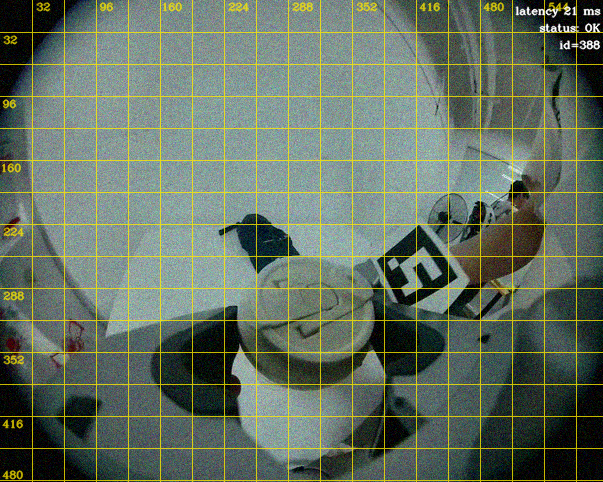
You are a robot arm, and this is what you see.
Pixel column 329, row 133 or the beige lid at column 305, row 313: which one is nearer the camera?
The beige lid at column 305, row 313 sits closer.

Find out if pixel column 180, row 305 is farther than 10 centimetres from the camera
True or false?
True

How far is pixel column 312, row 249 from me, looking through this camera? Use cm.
51.0 centimetres from the camera.

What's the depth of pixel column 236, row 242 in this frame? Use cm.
It's roughly 40.7 centimetres from the lens.

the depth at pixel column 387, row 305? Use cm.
About 8.6 centimetres.

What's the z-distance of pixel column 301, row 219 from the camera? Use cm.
The camera is 64.7 centimetres from pixel column 301, row 219.

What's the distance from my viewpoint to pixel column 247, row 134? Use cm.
37.3 centimetres from the camera.

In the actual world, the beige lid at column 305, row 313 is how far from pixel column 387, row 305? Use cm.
5.8 centimetres or so.

